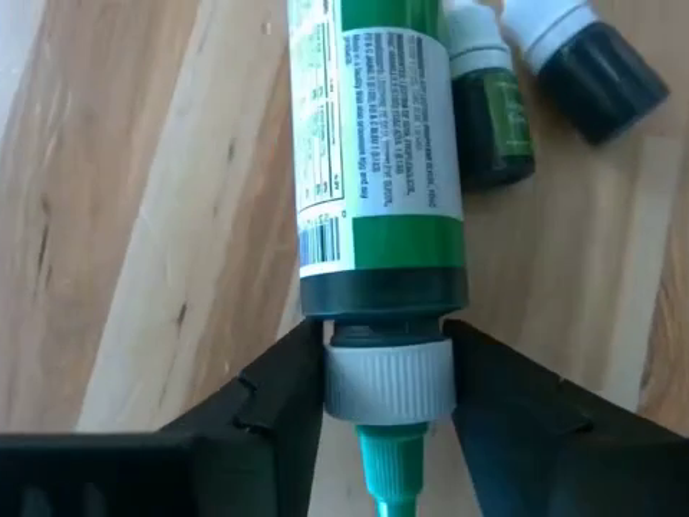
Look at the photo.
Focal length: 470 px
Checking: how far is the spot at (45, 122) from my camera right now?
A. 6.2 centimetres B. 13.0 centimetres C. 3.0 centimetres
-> B
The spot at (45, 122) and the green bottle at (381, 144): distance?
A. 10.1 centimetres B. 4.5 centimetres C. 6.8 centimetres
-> A
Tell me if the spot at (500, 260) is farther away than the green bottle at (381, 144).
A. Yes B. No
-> A
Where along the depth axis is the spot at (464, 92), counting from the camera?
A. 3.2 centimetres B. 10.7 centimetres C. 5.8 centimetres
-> B
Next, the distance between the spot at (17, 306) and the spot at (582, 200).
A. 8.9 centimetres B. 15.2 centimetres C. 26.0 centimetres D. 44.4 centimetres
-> B
